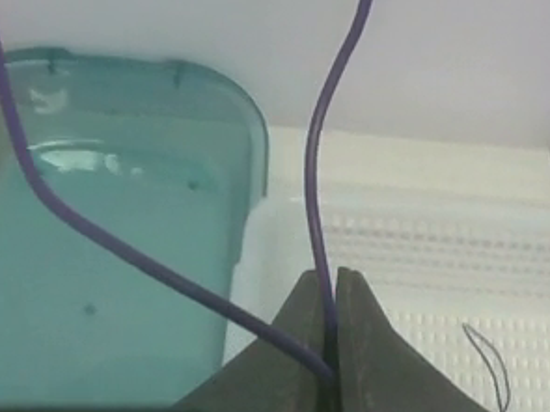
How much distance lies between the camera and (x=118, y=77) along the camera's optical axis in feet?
1.955

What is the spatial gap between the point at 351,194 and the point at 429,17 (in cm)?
14.7

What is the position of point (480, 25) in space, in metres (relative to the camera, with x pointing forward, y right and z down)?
(0.534, 0.155, -0.138)

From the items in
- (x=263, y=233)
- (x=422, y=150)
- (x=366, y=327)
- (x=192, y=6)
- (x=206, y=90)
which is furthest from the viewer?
(x=422, y=150)

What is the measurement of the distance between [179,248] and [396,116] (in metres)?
0.224

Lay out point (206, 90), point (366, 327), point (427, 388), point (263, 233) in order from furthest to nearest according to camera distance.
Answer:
point (206, 90) → point (263, 233) → point (366, 327) → point (427, 388)

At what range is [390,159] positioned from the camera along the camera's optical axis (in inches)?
26.24

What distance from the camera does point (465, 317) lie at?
58.6cm

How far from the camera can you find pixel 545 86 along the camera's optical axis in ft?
1.942

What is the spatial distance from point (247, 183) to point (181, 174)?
89mm

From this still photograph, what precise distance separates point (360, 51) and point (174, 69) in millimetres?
152

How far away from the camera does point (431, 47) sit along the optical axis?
0.561 metres

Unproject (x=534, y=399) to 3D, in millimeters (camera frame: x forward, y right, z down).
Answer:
(559, 208, 155)

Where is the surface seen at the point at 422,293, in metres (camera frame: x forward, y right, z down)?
(0.589, 0.122, 0.072)

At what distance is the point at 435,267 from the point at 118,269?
0.842 feet

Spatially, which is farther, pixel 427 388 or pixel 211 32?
pixel 211 32

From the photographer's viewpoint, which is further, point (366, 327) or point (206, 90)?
point (206, 90)

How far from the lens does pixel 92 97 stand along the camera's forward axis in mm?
606

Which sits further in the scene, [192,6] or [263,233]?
[192,6]

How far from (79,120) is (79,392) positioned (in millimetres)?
224

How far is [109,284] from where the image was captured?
0.585 m

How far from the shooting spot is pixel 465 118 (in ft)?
2.097

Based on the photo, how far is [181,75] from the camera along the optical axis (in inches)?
23.27
